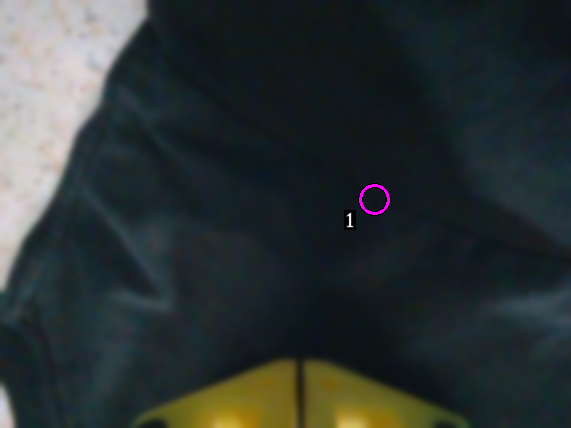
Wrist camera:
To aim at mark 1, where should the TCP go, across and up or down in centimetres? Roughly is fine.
right 2 centimetres; up 3 centimetres
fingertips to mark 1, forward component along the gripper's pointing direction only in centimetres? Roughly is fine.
4 centimetres
